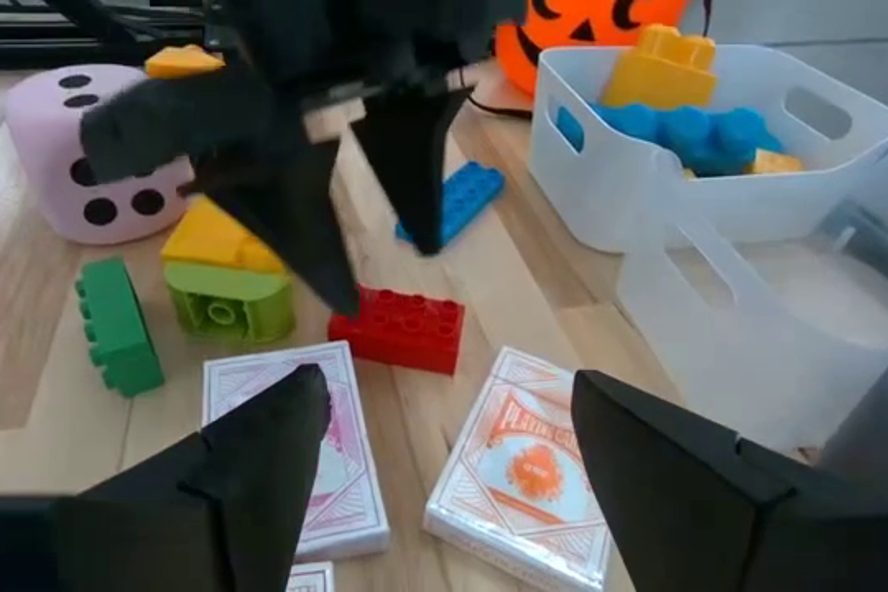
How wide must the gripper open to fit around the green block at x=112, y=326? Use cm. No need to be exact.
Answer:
The green block at x=112, y=326: about 3 centimeters.
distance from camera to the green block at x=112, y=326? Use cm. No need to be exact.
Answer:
It's 23 centimeters away.
